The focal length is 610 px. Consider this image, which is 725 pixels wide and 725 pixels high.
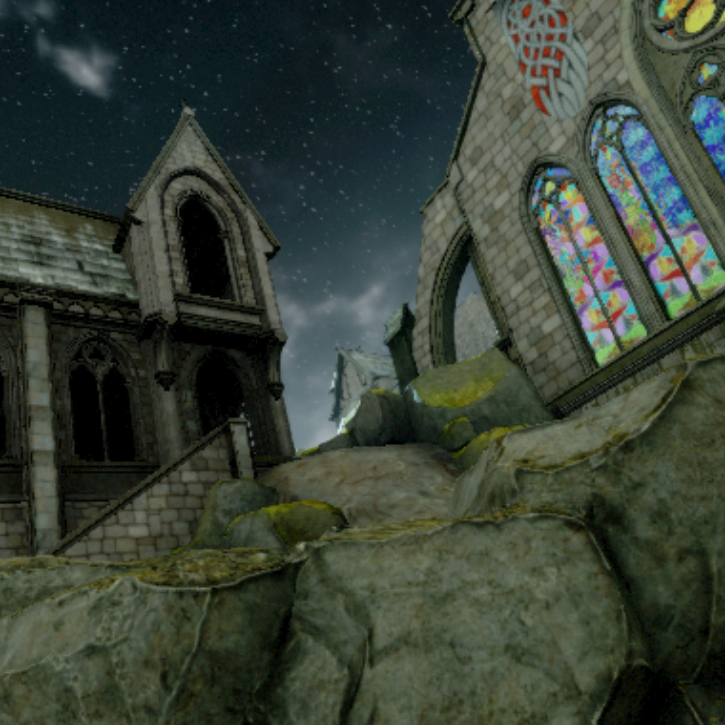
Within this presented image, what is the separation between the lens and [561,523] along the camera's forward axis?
318 centimetres

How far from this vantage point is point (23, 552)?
14146 millimetres

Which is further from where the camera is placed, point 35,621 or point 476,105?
point 476,105

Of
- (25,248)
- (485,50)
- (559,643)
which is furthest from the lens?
(485,50)

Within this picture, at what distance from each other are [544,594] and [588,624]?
10.0 inches

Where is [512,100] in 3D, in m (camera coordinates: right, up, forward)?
(4.68, 7.91, 20.46)

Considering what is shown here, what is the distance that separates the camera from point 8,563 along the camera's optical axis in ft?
20.4

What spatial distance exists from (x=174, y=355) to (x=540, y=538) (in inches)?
721

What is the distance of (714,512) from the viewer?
11.1ft

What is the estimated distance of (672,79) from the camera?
16314mm

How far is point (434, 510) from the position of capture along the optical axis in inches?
446

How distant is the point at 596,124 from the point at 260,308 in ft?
37.8

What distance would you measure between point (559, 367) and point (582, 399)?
146 cm

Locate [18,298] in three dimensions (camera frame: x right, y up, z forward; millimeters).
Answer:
(-9621, 1627, 17794)

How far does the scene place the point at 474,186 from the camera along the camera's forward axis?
21.4 metres

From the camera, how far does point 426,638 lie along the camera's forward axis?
2996mm

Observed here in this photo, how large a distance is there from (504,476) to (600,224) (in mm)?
15153

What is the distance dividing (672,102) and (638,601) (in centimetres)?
1627

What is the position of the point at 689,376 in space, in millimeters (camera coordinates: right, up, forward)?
(2008, -110, 3735)

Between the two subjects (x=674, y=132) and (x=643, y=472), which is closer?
(x=643, y=472)

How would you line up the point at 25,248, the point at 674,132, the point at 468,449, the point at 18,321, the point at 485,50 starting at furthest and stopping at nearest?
1. the point at 485,50
2. the point at 25,248
3. the point at 18,321
4. the point at 674,132
5. the point at 468,449

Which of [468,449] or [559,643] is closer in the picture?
[559,643]

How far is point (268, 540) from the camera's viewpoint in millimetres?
11356
